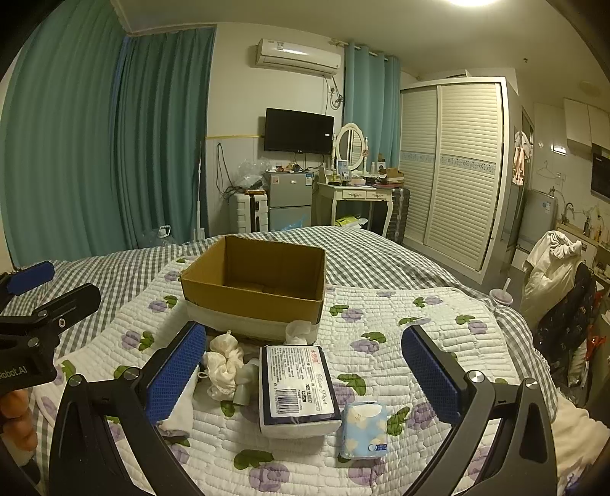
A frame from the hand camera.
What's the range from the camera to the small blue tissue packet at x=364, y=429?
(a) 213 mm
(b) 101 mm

a

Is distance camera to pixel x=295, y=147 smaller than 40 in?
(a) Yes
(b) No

b

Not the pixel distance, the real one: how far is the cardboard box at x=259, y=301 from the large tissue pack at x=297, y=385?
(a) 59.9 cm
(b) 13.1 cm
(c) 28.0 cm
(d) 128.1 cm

b

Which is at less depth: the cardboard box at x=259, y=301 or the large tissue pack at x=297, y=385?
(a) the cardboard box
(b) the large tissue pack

b

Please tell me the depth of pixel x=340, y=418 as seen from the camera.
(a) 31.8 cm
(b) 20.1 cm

b

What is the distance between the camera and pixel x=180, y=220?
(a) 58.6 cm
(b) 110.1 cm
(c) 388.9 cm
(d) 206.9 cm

d

